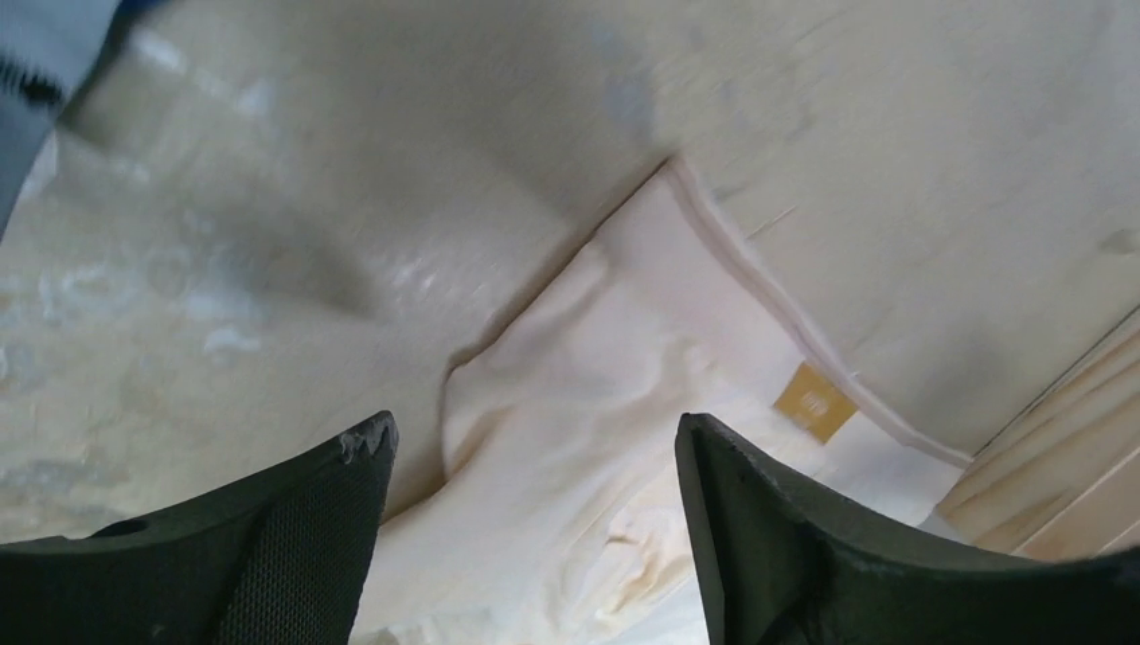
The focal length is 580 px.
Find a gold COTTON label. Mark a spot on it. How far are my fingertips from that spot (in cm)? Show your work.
Where the fingertips would meet: at (548, 426), depth ≈ 14.8 cm
Gold COTTON label: at (813, 403), depth ≈ 26.4 cm
Forward = object depth - fingertip depth = 26.4 - 14.8 = 11.6 cm
Right of the fingertips ≈ 11.6 cm
Down from the fingertips ≈ 1.0 cm
Distance = √(forward² + right² + down²) = √(11.6² + 11.6² + 1.0²) = 16.4 cm
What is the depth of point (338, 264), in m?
0.157
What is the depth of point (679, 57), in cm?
15.7
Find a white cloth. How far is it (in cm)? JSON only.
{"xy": [539, 558], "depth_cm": 25.7}
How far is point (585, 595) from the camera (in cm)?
28.7
